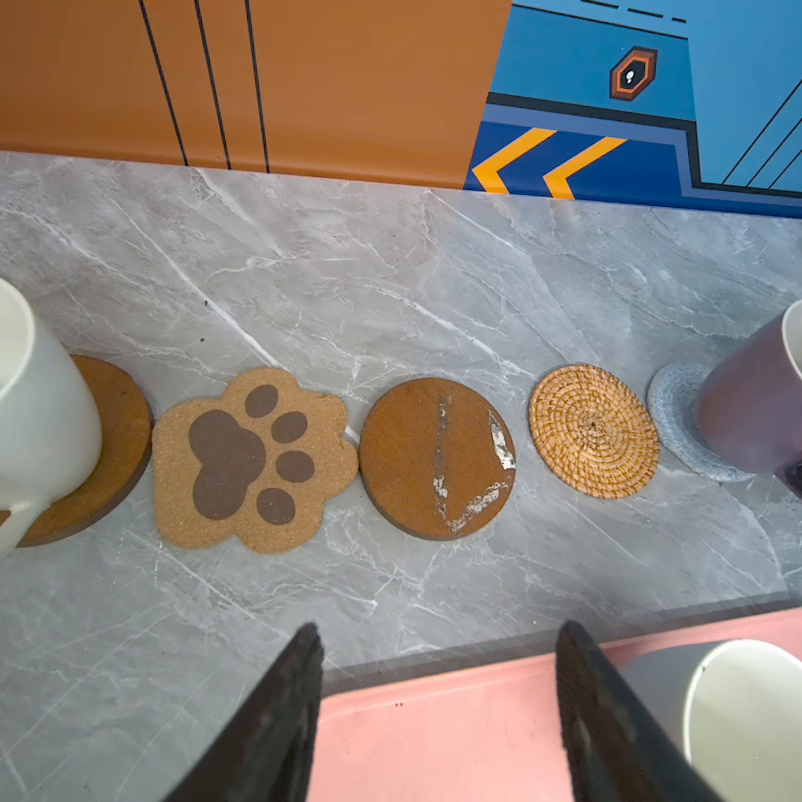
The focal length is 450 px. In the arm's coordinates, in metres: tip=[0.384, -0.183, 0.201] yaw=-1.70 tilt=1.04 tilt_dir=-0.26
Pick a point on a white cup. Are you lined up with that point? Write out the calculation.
White cup: pixel (9, 446)
Spot straight below the gripper: (362, 680)
Error right in the image ≈ -0.156 m
Error up in the image ≈ 0.075 m
Image right, in the arm's axes = (cos(yaw), sin(yaw)) = (cos(-1.70), sin(-1.70)) = (-0.129, -0.992)
Image up, in the arm's axes = (-sin(yaw), cos(yaw)) = (0.992, -0.129)
Move = error right * image right + error up * image up = -0.156 * (-0.129, -0.992) + 0.075 * (0.992, -0.129) = (0.095, 0.145) m
New position = tip + move = (0.384, -0.183) + (0.095, 0.145) = (0.479, -0.038) m
Length of the move = sqrt(0.095^2 + 0.145^2) = 0.173 m
Lined up (within 0.02 m)? 0.173 >= 0.02, so no
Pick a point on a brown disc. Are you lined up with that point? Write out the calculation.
Brown disc: pixel (437, 449)
Spot straight below the gripper: (362, 680)
Error right in the image ≈ 0.039 m
Error up in the image ≈ 0.127 m
Image right, in the arm's axes = (cos(yaw), sin(yaw)) = (cos(-1.70), sin(-1.70)) = (-0.129, -0.992)
Image up, in the arm's axes = (-sin(yaw), cos(yaw)) = (0.992, -0.129)
Move = error right * image right + error up * image up = 0.039 * (-0.129, -0.992) + 0.127 * (0.992, -0.129) = (0.121, -0.055) m
New position = tip + move = (0.384, -0.183) + (0.121, -0.055) = (0.505, -0.238) m
Length of the move = sqrt(0.121^2 + (-0.055)^2) = 0.133 m
Lined up (within 0.02 m)? 0.133 >= 0.02, so no
